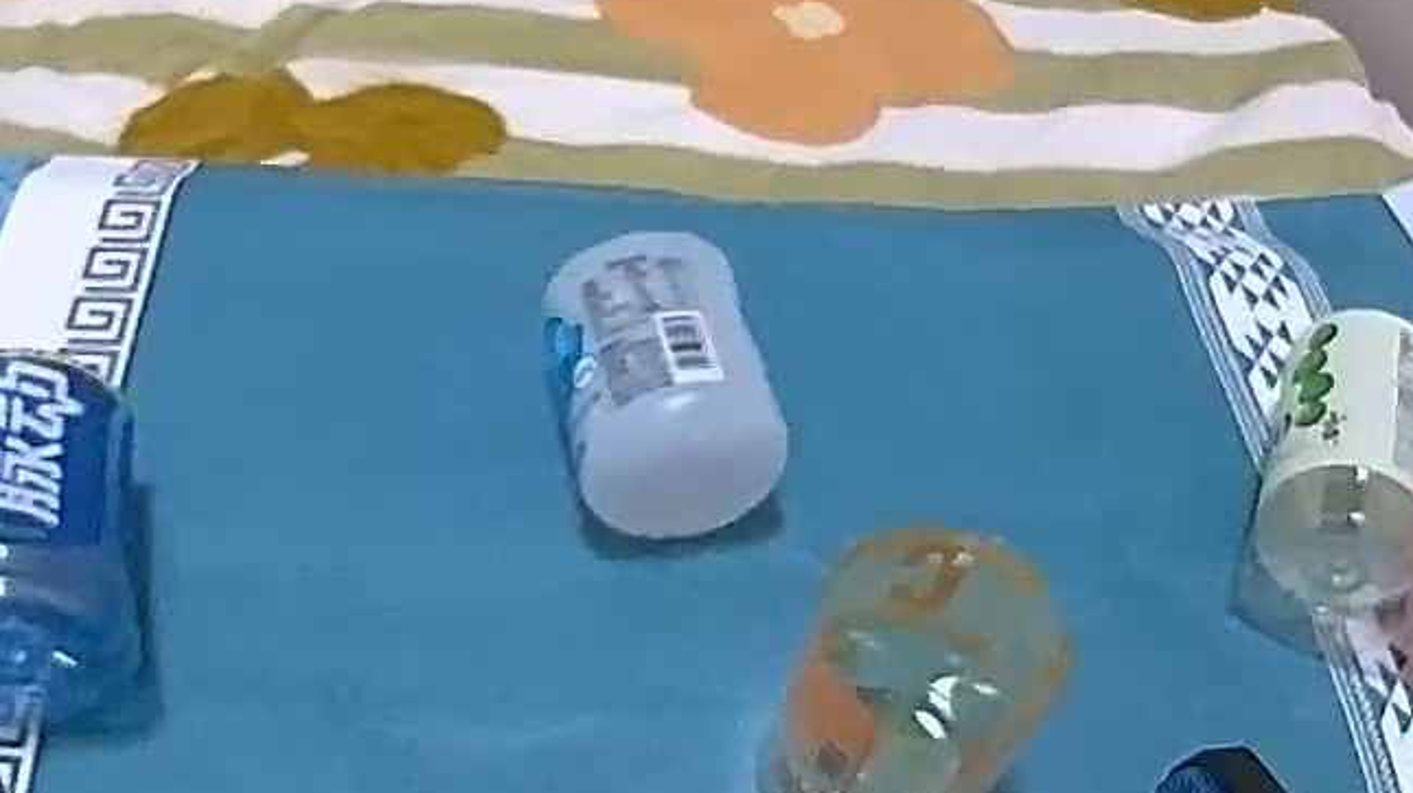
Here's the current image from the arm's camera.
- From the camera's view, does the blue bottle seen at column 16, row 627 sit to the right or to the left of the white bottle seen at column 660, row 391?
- left
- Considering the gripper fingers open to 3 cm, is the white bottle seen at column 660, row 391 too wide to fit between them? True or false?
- true
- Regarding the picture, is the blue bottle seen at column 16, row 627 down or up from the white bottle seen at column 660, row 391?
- down
